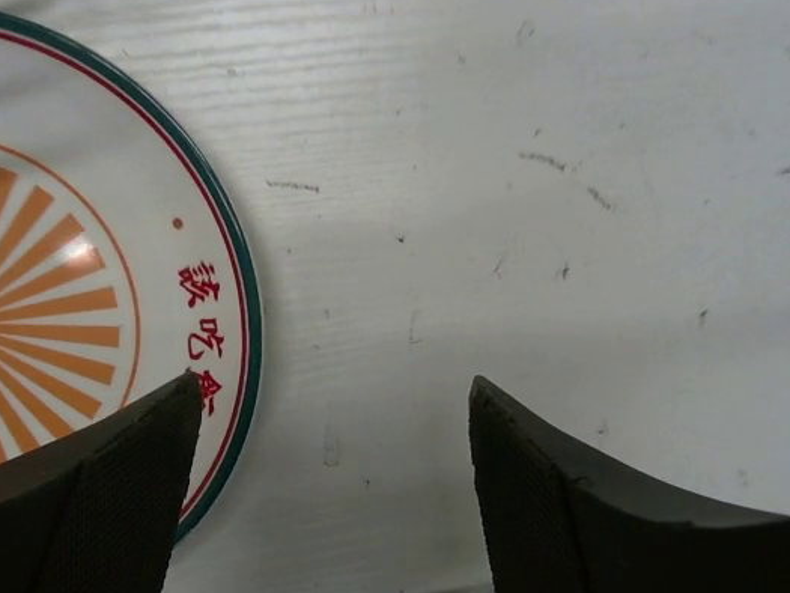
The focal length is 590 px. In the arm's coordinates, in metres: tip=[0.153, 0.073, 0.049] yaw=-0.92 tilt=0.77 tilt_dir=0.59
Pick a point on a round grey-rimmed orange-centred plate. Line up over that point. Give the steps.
Round grey-rimmed orange-centred plate: pixel (65, 267)
Spot straight below the gripper: (332, 362)
Error right in the picture ≈ -0.083 m
Error up in the picture ≈ 0.030 m
Picture right, in the arm's axes = (cos(yaw), sin(yaw)) = (cos(-0.92), sin(-0.92)) = (0.606, -0.796)
Picture up, in the arm's axes = (-sin(yaw), cos(yaw)) = (0.796, 0.606)
Move = error right * picture right + error up * picture up = -0.083 * (0.606, -0.796) + 0.030 * (0.796, 0.606) = (-0.026, 0.084) m
New position = tip + move = (0.153, 0.073) + (-0.026, 0.084) = (0.127, 0.157) m
Distance to move = sqrt((-0.026)^2 + 0.084^2) = 0.088 m
Lined up to begin with (within 0.02 m)? 0.088 >= 0.02, so no
